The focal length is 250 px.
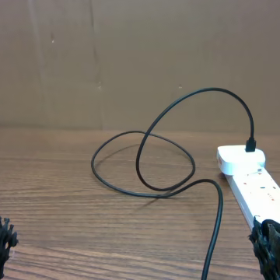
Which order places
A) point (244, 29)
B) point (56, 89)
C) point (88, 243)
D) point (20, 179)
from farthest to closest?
point (56, 89)
point (244, 29)
point (20, 179)
point (88, 243)

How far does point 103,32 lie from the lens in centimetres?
55.3

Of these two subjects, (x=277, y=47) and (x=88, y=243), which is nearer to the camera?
(x=88, y=243)

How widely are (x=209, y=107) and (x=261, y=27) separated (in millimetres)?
191

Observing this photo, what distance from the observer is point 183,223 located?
0.349 m

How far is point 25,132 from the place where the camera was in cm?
65.0

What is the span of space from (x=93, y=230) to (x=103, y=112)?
1.158 ft

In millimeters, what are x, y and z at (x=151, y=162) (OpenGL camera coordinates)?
(22, -44, -499)

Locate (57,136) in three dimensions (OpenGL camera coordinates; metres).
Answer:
(-0.202, 0.009, -0.619)

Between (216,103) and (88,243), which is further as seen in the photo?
(216,103)

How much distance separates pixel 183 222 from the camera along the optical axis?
349 mm

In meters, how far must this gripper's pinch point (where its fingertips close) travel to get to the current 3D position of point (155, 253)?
0.235

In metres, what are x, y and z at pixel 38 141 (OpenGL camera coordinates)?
(-0.241, -0.005, -0.594)

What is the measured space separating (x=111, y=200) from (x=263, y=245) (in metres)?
0.323

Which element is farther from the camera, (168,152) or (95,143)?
(95,143)

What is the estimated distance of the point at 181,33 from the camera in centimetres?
53.3

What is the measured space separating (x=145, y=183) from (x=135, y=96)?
0.273m

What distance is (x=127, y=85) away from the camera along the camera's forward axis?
1.963 feet

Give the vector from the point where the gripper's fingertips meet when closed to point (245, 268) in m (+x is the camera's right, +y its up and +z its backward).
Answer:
(0.121, -0.109, -0.189)

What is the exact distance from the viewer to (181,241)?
0.321 meters

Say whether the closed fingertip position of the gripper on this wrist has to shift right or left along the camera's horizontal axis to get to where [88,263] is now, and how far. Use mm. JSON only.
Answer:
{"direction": "left", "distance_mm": 59}

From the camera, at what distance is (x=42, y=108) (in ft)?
2.146

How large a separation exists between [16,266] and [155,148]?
33.9 cm

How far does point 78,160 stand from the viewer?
51.2cm

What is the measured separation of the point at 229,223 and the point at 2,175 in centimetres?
40.4

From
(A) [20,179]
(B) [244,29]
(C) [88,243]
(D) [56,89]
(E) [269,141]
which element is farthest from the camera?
(D) [56,89]

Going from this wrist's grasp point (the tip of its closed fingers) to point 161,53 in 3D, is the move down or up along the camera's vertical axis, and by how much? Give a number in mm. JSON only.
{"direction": "up", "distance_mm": 226}
